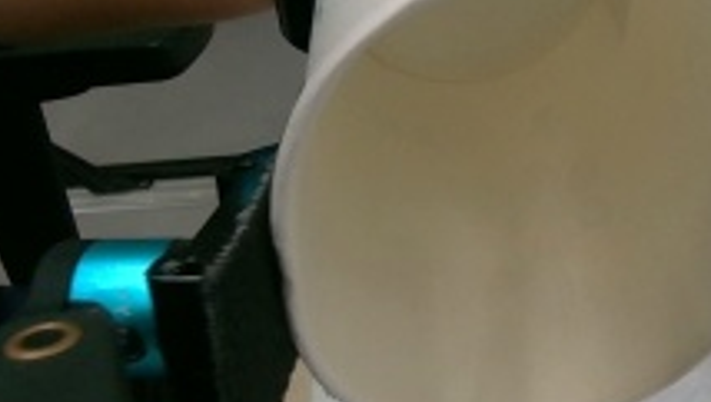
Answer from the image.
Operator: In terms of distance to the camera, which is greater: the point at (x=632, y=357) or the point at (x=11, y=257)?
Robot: point at (x=11, y=257)
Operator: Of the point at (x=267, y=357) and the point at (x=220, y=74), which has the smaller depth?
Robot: point at (x=267, y=357)
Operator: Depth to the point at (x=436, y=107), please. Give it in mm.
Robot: 140
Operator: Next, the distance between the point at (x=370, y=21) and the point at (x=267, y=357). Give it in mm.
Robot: 40
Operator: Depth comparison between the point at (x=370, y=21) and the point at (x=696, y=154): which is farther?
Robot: point at (x=696, y=154)
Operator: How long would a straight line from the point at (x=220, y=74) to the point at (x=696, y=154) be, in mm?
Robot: 2047
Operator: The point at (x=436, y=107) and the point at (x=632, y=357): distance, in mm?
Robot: 63
